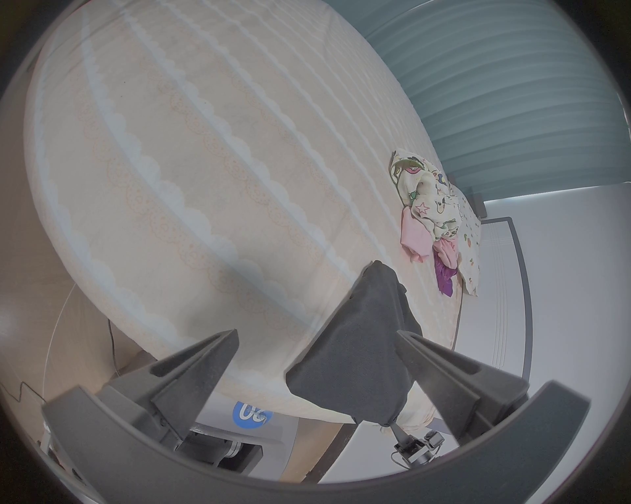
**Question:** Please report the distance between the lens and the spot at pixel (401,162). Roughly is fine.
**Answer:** Depth: 30 centimetres.

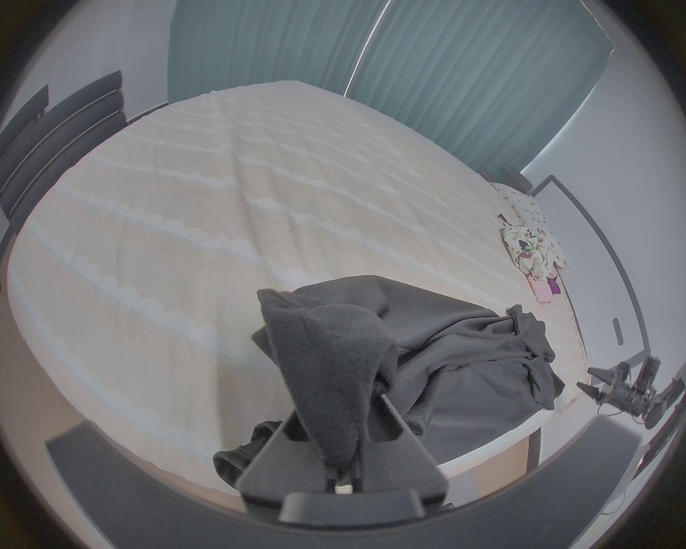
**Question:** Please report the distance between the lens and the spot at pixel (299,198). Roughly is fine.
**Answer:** Depth: 21 centimetres.

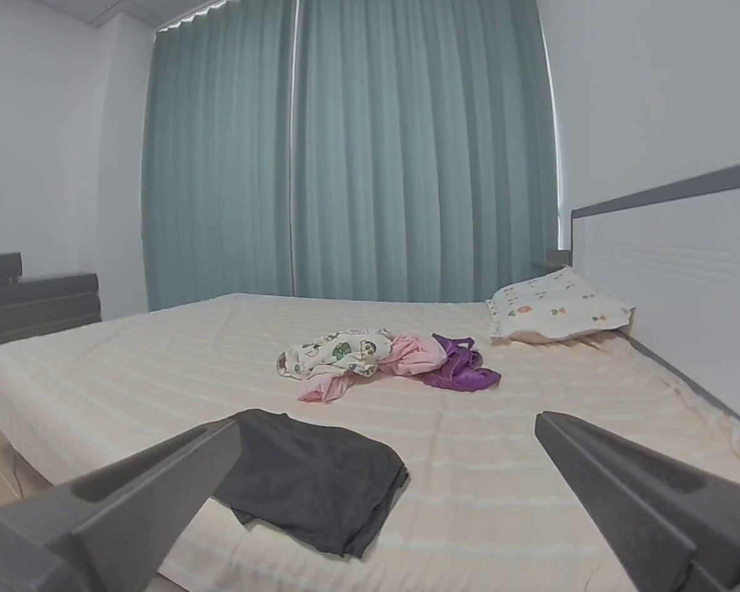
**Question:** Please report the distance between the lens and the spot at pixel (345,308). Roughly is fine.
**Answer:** Depth: 159 centimetres.

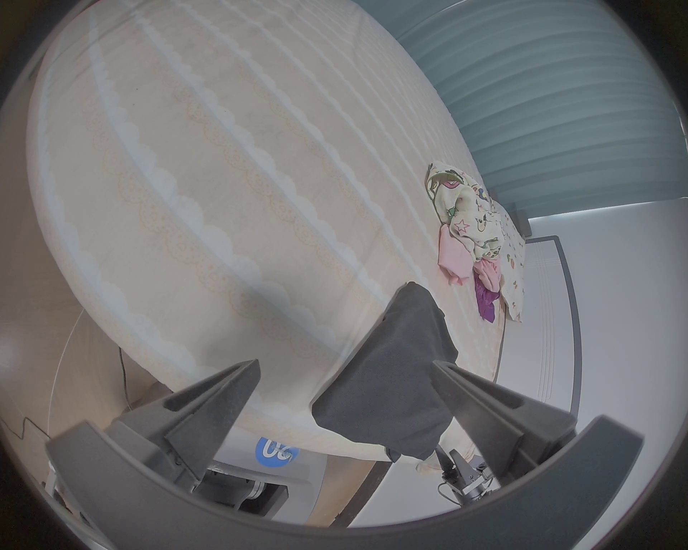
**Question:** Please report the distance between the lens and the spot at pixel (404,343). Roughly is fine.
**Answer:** Depth: 19 centimetres.

